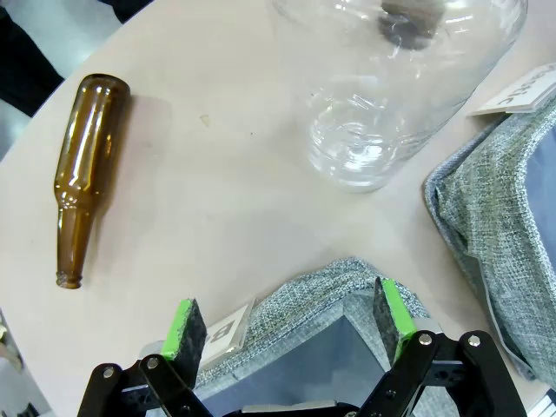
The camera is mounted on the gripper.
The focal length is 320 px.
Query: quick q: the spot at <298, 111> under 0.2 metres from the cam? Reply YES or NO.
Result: NO
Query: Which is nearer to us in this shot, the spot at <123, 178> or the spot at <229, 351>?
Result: The spot at <229, 351>
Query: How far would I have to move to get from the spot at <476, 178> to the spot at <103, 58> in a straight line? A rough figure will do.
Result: Approx. 0.38 metres
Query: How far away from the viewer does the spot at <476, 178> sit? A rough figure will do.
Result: Approx. 0.16 metres
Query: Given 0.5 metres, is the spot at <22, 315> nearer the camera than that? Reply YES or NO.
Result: YES
